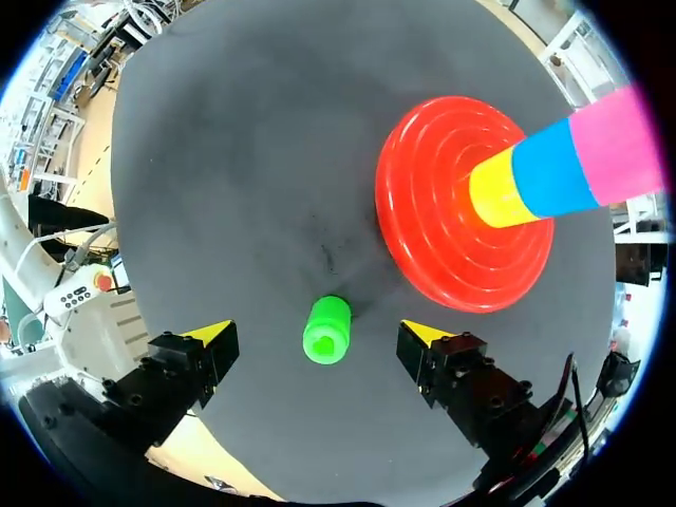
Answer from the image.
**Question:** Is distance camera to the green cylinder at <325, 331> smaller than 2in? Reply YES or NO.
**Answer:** NO.

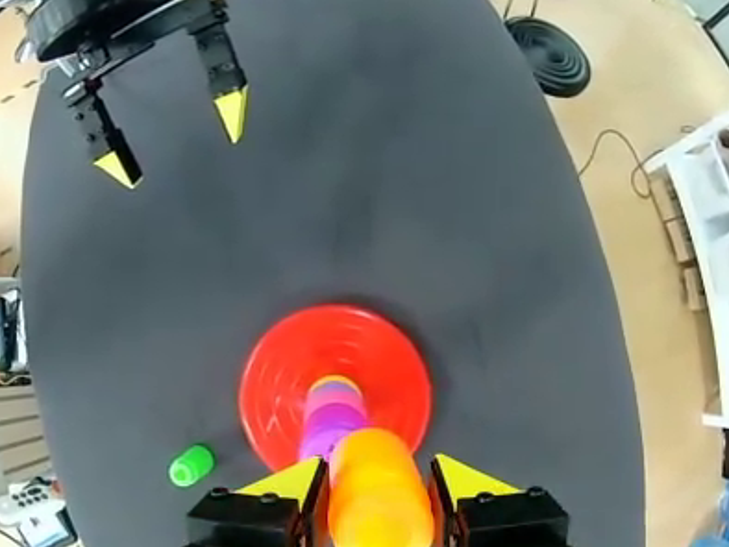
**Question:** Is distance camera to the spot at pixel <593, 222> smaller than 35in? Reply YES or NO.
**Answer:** YES.

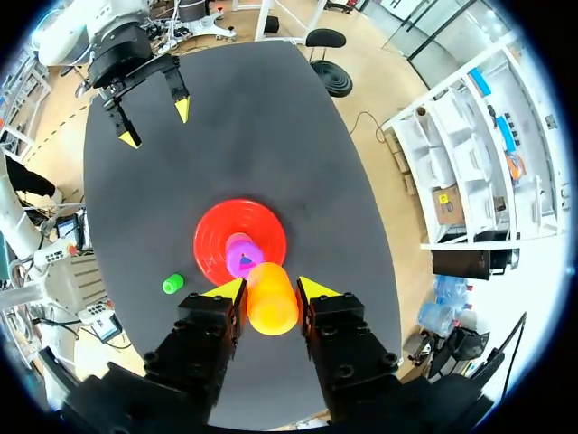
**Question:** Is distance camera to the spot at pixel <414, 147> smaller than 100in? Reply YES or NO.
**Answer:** YES.

